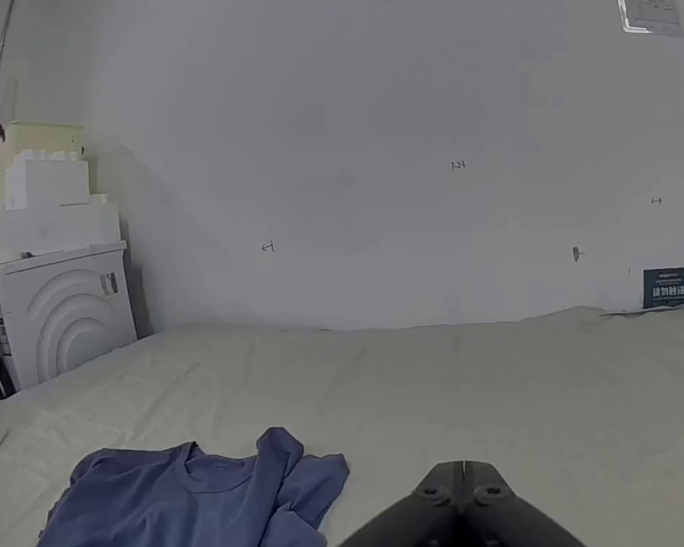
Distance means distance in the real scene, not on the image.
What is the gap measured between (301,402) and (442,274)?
65.2 centimetres

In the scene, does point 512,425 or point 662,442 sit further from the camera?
point 512,425

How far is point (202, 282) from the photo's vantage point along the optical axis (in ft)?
4.849

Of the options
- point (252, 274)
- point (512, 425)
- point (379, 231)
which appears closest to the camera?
point (512, 425)

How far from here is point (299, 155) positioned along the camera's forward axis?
50.54 inches

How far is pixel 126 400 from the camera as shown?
0.782m

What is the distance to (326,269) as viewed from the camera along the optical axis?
1.303 meters

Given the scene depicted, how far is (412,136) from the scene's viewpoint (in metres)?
1.156

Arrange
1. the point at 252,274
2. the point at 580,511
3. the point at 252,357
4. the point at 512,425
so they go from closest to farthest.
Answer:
the point at 580,511
the point at 512,425
the point at 252,357
the point at 252,274

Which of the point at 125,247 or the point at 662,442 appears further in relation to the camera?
the point at 125,247

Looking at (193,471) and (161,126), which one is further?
(161,126)

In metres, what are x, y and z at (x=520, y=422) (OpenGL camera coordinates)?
(0.248, -0.218, -0.511)

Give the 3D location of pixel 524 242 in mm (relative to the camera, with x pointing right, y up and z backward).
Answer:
(526, 94, -1087)

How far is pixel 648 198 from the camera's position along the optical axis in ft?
3.073

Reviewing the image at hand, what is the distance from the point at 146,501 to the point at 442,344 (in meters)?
0.697

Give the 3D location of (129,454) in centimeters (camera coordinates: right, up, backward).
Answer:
(-34.5, -26.2, -54.1)

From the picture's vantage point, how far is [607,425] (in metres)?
0.441

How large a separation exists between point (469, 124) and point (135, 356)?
1.193 metres

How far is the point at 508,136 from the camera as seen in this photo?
1061 millimetres

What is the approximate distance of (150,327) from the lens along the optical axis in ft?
5.269

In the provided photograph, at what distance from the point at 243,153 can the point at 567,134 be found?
104.4cm

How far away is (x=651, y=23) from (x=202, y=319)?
1.863m

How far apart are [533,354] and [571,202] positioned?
541mm
